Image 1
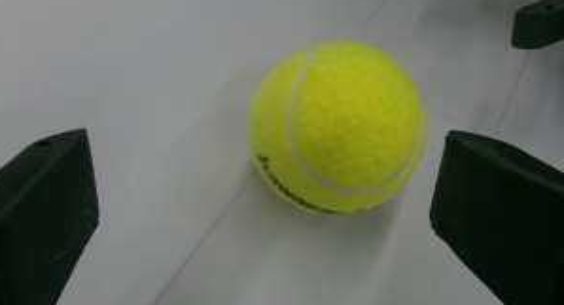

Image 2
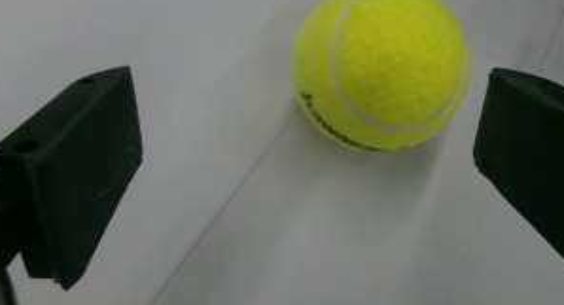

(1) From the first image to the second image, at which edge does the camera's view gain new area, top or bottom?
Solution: bottom
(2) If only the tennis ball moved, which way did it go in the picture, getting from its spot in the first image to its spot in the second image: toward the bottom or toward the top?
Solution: toward the top
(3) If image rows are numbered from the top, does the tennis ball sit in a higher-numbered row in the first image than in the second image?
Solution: yes
